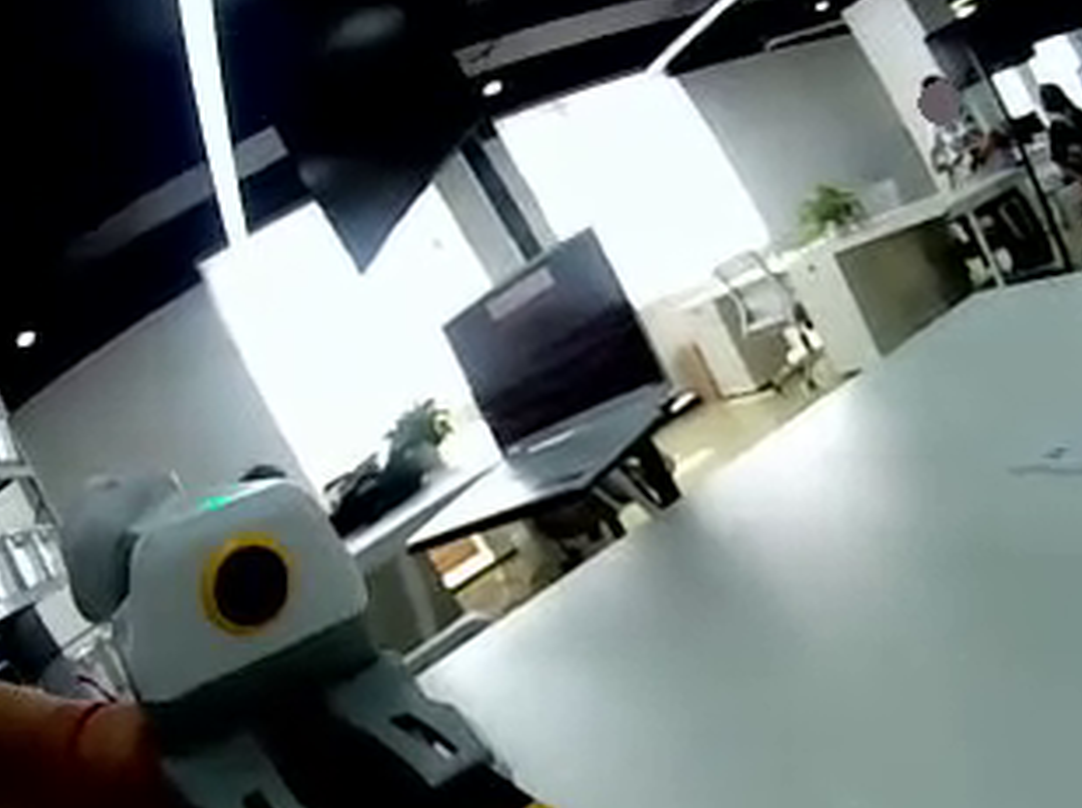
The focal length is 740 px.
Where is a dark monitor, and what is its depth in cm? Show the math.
Position in the image: (551, 341)
Opposite edges: (517, 274), (581, 411)
Span in the image = sqrt((581 - 517)^2 + (411 - 274)^2) = 151 px
Real span ≈ 21.6 cm
Distance = focal length * real span / span in the image = 740 * 21.6 / 151 = 105.9 cm
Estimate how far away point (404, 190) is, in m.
0.94
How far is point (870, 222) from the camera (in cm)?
399.3
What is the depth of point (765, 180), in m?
4.93
